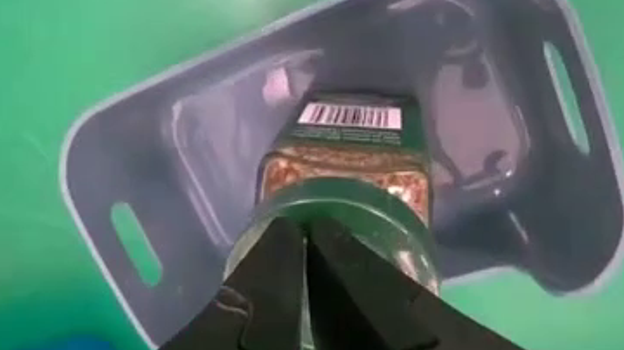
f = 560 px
The greenish jar at pixel (347, 172) appears at a camera distance of thirteen centimetres.
The distance between the camera and the spot at (541, 45) comes out to sixteen centimetres.
For the spot at (56, 260) versus the spot at (181, 123), the deeper object is the spot at (56, 260).
Along the camera's viewing axis, the spot at (387, 333) is seven centimetres out.
